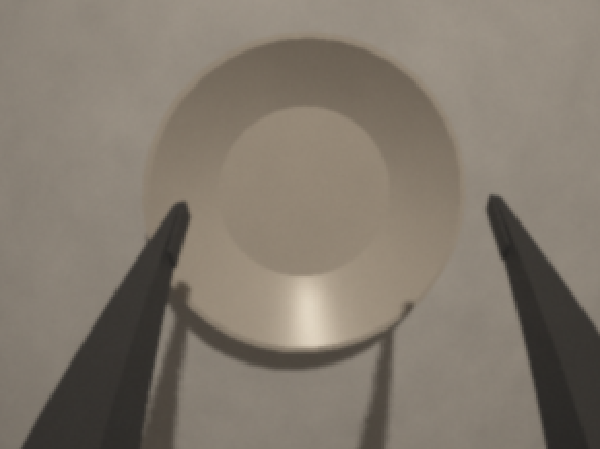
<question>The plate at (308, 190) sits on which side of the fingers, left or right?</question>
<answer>left</answer>
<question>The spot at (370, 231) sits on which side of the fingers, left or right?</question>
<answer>right</answer>
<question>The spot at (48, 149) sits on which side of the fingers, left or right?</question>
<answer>left</answer>
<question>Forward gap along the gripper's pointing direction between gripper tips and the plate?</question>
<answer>60 millimetres</answer>
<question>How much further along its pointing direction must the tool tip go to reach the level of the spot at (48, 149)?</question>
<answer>58 millimetres</answer>
